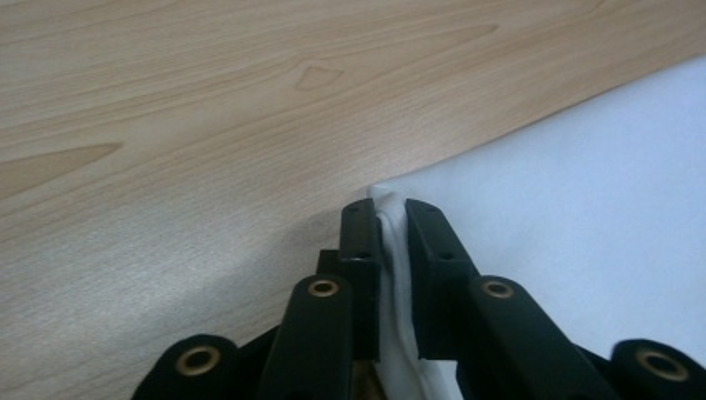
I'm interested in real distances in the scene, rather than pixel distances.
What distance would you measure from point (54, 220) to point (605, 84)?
0.231 meters

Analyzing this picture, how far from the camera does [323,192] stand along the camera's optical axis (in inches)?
4.74

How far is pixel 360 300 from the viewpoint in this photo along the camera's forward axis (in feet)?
0.243

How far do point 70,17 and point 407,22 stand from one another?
0.449 feet

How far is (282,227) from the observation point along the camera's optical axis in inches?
4.42

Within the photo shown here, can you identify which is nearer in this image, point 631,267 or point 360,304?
point 360,304

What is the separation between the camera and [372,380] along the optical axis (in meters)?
0.083

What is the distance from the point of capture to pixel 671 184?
0.484 feet

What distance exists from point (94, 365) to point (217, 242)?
0.134 ft

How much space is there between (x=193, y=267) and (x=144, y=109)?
0.060m

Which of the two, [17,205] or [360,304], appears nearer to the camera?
[360,304]

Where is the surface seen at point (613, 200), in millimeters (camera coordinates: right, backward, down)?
(97, -133, 0)

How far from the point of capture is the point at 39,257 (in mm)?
96

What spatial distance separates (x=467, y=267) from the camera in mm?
72

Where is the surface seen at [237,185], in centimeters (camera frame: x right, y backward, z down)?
(-3.7, -11.6, -0.5)

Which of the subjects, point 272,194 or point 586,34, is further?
point 586,34

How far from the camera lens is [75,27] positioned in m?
0.133
